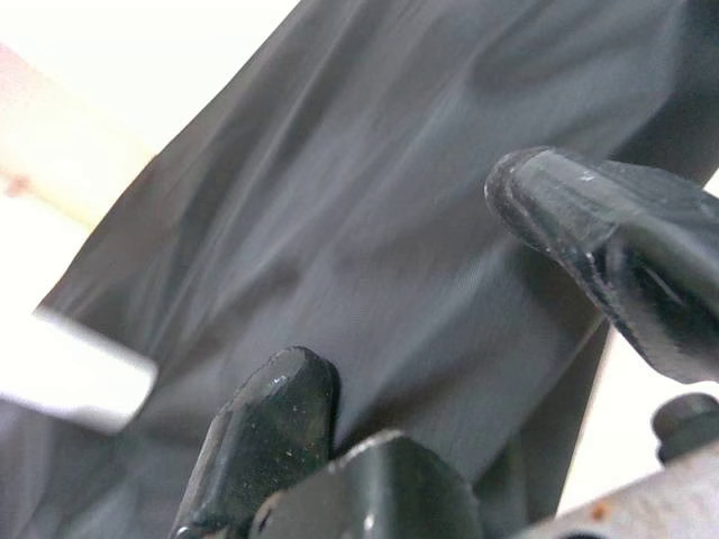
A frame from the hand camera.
> Is the spot at 681,395 nearer to the camera than the spot at 487,428, or the other way round?
spot at 681,395
> So how far away from us is the spot at 560,129 in this picture (centimetres)?
11.3
> Report the depth difference of the spot at 369,294 with respect to the spot at 310,377. Measure in centimetres.
2.1
> What's the range from the camera to the spot at 316,362 (centimetres)?
9.6
> Checking: how far is the spot at 347,389 from my camera right now (centimetres)?
10.4
> Between the spot at 369,294 and the spot at 347,389, what's the distance (centimetres)?
2.4
